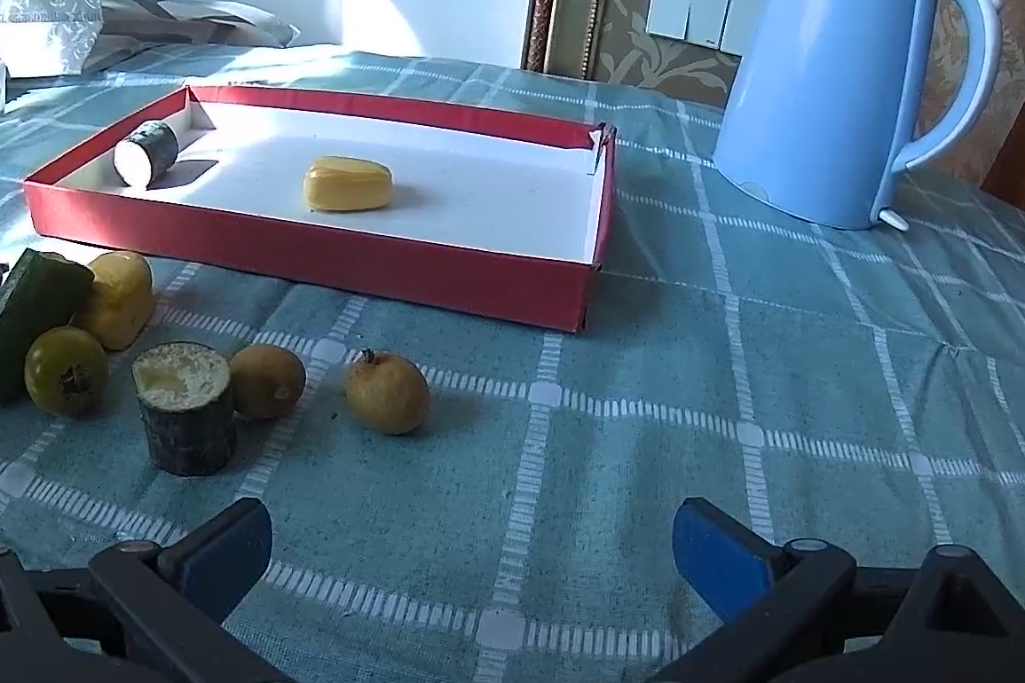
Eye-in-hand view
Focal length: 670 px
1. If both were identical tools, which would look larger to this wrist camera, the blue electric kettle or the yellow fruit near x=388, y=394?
the yellow fruit
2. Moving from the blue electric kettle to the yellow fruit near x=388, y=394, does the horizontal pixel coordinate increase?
no
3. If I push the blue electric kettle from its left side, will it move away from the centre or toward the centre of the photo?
away from the centre
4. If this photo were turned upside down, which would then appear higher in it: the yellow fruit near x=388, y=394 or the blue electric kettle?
the yellow fruit
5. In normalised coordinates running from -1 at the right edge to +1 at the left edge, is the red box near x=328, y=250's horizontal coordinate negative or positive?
positive
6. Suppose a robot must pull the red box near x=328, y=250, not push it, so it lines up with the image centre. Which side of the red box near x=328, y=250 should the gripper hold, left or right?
right
